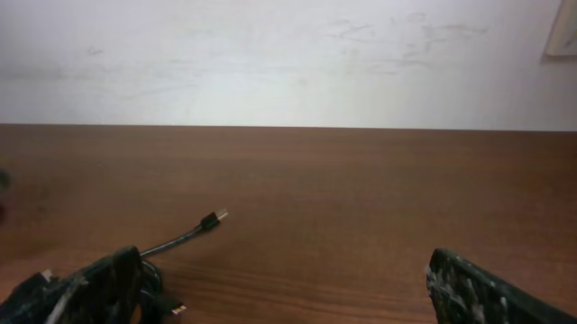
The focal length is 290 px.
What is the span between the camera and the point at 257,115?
646 mm

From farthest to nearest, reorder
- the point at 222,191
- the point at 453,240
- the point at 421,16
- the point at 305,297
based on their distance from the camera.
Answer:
the point at 421,16, the point at 222,191, the point at 453,240, the point at 305,297

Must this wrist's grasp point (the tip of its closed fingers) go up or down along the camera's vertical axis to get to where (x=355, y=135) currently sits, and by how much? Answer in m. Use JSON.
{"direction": "up", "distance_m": 0.086}

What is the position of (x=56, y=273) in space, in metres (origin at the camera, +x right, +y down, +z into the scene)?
(-0.255, 0.125, 0.322)

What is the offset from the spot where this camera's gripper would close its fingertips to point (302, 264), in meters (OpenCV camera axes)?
(0.018, 0.077, 0.221)

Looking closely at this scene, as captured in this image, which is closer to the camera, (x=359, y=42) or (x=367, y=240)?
(x=367, y=240)

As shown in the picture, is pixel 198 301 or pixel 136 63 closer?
pixel 198 301

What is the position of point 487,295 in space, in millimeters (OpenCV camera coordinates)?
(48, 32, 69)

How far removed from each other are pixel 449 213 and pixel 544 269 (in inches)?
4.11

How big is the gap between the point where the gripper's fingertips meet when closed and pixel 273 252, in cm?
24.9

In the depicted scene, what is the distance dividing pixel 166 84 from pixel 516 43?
2.229 ft

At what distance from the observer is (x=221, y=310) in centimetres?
27.3

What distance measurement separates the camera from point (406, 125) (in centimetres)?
60.4

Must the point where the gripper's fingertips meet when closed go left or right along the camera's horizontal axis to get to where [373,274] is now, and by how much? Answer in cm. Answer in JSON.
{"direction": "right", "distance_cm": 9.0}

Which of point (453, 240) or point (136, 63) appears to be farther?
point (136, 63)

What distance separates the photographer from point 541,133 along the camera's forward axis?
558 mm

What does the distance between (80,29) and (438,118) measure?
77.0cm

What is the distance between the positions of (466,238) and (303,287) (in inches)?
7.85

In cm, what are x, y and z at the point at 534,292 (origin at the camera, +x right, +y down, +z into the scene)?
(23.4, 12.4, 27.3)

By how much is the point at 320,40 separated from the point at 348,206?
1.074 ft

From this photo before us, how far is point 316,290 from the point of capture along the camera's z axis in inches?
11.27

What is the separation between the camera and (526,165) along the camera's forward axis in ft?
1.523

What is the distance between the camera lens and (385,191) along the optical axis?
1.388 ft

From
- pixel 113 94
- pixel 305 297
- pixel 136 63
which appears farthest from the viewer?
pixel 113 94

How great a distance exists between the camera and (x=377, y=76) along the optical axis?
56.5 cm

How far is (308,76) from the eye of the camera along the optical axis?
0.586 m

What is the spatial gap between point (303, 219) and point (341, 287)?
0.360ft
